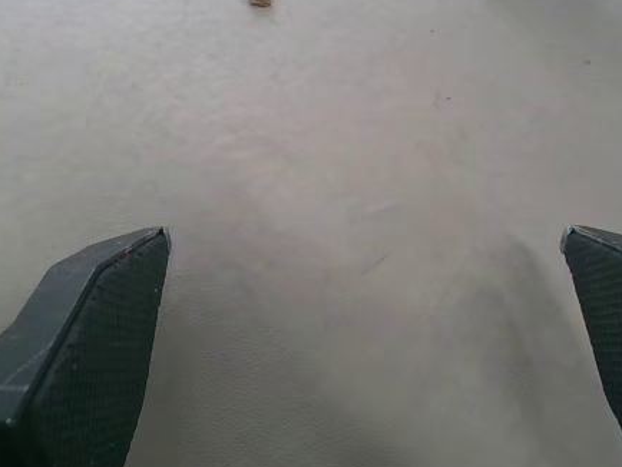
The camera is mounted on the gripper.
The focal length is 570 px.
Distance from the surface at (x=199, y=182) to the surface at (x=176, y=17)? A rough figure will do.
6 centimeters

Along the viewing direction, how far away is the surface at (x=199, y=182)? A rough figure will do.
12 centimeters

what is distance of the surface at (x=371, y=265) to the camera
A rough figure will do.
11 centimeters

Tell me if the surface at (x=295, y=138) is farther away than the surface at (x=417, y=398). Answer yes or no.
Yes

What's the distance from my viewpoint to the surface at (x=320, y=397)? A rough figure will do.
10 centimeters

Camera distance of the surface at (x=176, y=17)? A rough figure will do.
15 centimeters

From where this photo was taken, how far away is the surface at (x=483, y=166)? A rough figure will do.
13 centimeters

